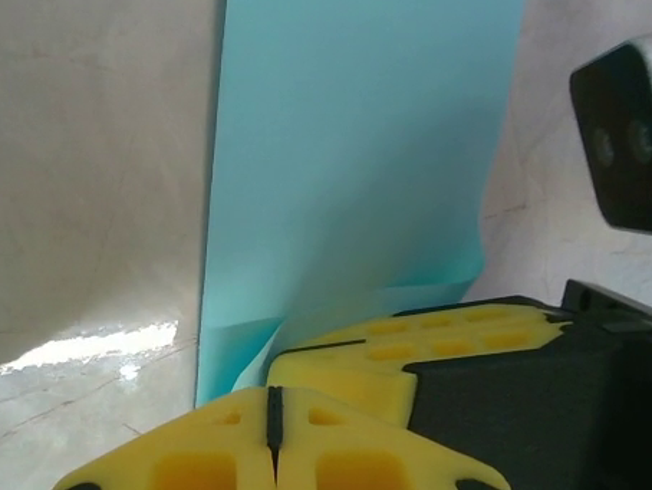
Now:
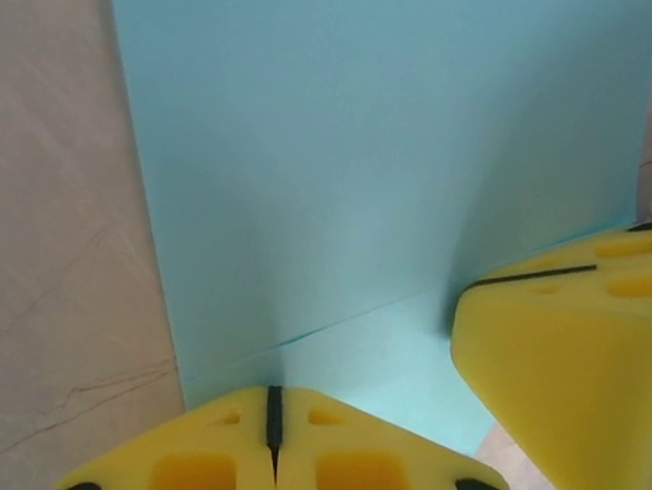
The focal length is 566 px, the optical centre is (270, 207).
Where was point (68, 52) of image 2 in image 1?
[191, 113]
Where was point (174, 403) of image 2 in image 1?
[202, 359]
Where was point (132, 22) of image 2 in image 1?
[228, 99]
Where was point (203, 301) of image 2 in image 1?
[233, 285]
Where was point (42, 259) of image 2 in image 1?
[147, 246]
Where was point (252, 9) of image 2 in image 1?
[291, 99]
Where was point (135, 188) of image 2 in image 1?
[209, 204]
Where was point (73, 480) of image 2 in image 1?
on the gripper
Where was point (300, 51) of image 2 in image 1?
[312, 126]
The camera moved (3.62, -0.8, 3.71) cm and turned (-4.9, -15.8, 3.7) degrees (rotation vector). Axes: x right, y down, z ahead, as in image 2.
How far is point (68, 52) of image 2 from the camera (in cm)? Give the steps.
In image 1: (191, 113)
Lens distortion: small
Corrected for the turn = (191, 113) rotated by (4.9, 15.8, -3.7) degrees = (340, 63)
Parallax in x = 340 - 68 = 272 px
Pixels from centre = 340 - 270 = 70 px
Depth = (focal length * move right - pixels from centre * move ahead) / parallax = (566 * 3.62 - 70 * 3.71) / 272 = (2048.92 - 259.7) / 272 = 1789.22 / 272 = 6.6 cm
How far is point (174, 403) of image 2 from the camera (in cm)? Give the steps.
In image 1: (202, 359)
Lens distortion: small
Corrected for the turn = (202, 359) rotated by (4.9, 15.8, -3.7) degrees = (367, 308)
Parallax in x = 367 - 174 = 193 px
Pixels from centre = 367 - 270 = 97 px
Depth = (focal length * move right - pixels from centre * move ahead) / parallax = (566 * 3.62 - 97 * 3.71) / 193 = (2048.92 - 359.87) / 193 = 1689.05 / 193 = 8.8 cm
